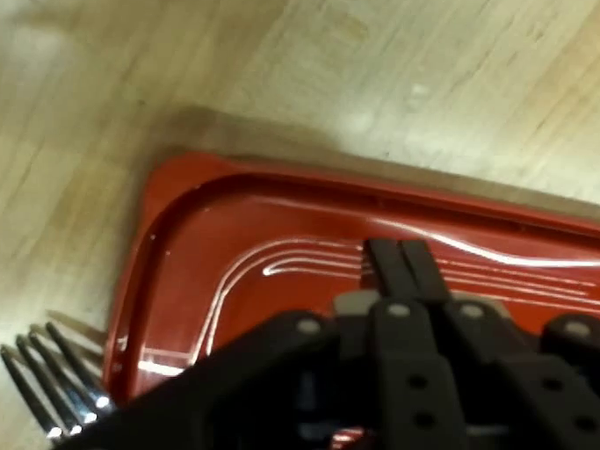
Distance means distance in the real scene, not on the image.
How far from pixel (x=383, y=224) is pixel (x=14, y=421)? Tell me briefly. About 5.5 inches, straight-line.
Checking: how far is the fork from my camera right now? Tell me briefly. It's roughly 8.3 inches from the lens.
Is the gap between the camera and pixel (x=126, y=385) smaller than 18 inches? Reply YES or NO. YES
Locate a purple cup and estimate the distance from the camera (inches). This photo doesn't show any purple cup.
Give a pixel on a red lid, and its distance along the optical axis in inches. (x=249, y=276), 7.8 inches
